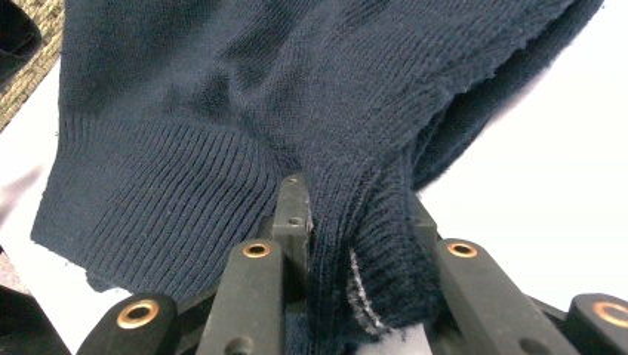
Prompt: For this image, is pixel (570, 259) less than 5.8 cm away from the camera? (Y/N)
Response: N

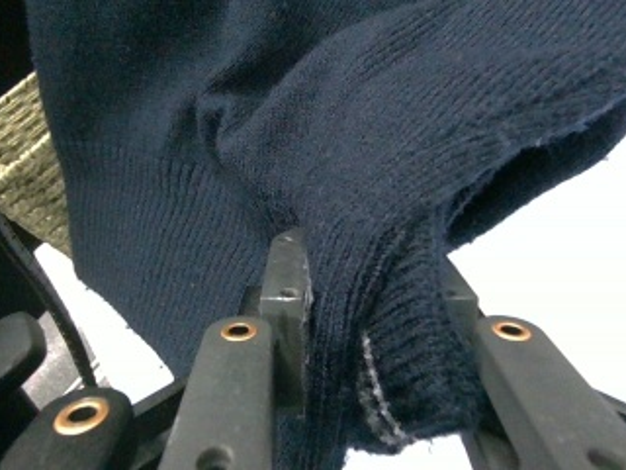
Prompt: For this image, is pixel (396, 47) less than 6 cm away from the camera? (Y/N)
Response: N

